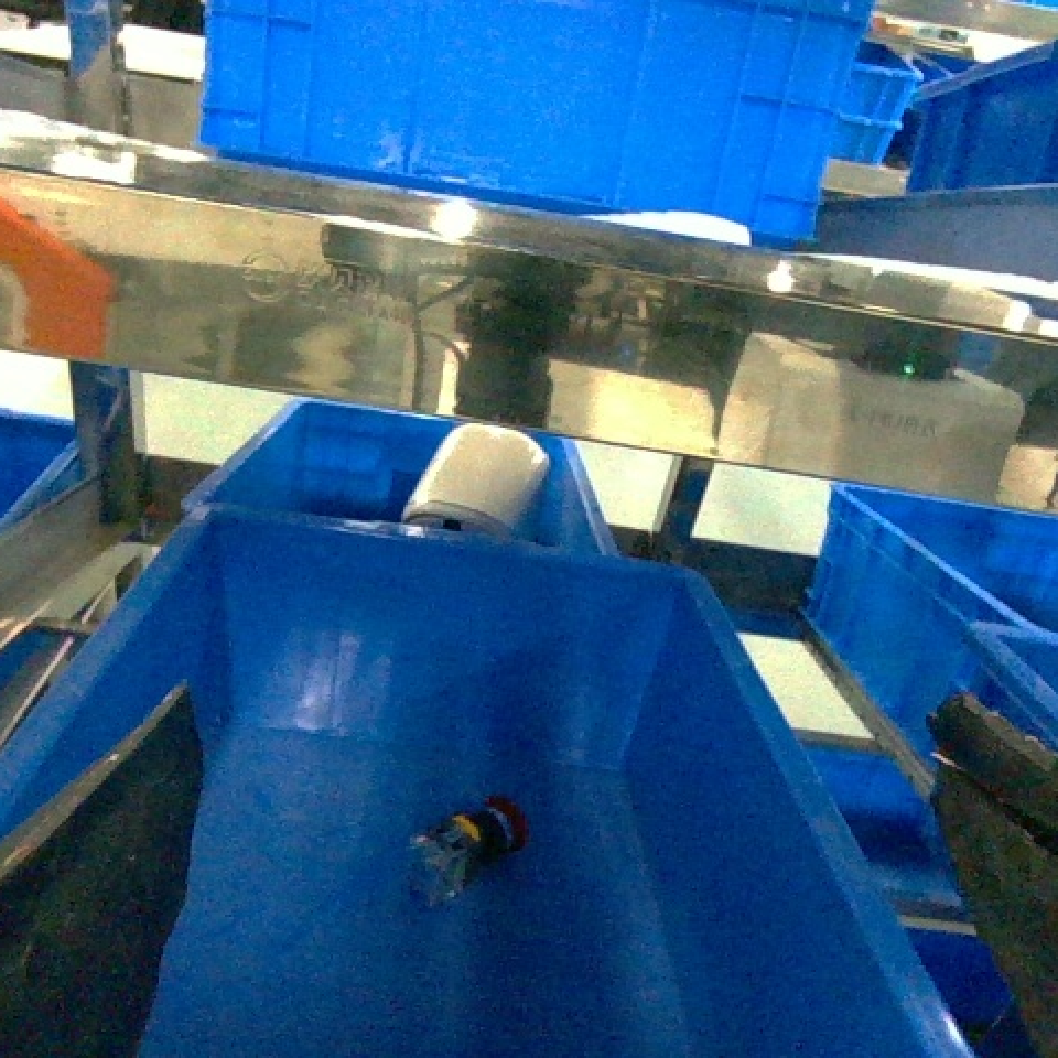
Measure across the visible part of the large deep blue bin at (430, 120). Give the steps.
True size ≈ 41.0 cm
Opposite edges: (203, 120), (834, 120)
Size in pixels = 834 - 203 = 631 px
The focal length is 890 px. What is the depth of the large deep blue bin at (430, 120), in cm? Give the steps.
Depth = focal length · true size / size in pixels = 890 · 41.0 / 631 = 57.8 cm
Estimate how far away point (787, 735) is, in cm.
45.0
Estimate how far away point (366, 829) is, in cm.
58.3
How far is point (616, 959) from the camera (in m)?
0.513
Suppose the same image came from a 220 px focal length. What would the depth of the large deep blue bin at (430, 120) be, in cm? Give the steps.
Depth = focal length · true size / size in pixels = 220 · 41.0 / 631 = 14.3 cm
